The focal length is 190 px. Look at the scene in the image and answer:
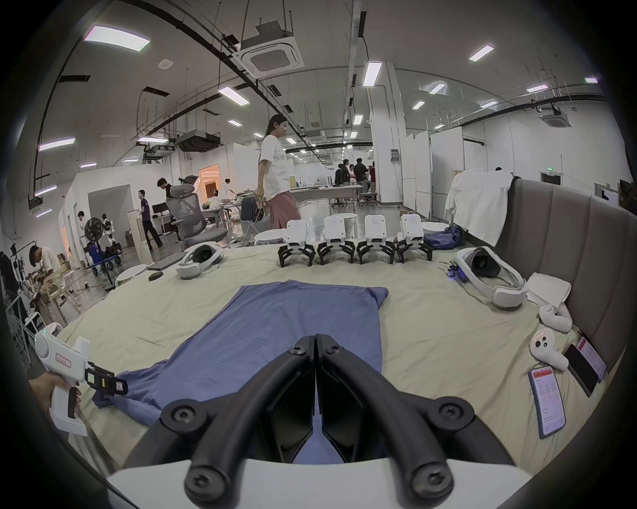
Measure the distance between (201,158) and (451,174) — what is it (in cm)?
833.0

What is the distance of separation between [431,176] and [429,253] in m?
3.237

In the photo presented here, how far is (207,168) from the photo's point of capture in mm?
6142

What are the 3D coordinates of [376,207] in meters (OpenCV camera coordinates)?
(1.747, -1.438, 5.451)

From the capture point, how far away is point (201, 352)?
33.9cm

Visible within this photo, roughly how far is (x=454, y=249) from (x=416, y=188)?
12.623 ft

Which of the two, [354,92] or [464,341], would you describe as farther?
[354,92]

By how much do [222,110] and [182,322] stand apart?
802.6 centimetres

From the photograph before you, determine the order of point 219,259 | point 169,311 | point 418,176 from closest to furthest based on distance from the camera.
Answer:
point 169,311 < point 219,259 < point 418,176

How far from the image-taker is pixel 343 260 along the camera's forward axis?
31.60 inches

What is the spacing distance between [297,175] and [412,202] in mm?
4782

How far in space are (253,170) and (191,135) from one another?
301.0 centimetres

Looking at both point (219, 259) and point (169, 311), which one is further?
point (219, 259)

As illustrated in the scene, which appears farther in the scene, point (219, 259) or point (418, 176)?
point (418, 176)

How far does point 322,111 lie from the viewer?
6.212 m

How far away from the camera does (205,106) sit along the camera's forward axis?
181.20 inches

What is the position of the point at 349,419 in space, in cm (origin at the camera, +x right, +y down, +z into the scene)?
(1.4, 7.4, 6.3)

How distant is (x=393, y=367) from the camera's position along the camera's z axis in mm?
289

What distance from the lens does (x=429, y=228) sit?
1293mm

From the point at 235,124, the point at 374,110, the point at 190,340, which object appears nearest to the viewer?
the point at 190,340

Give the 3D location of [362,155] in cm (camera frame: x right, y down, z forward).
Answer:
(173.0, -395.1, 670.9)

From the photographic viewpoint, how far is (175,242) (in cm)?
428.4

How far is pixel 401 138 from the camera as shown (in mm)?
4823
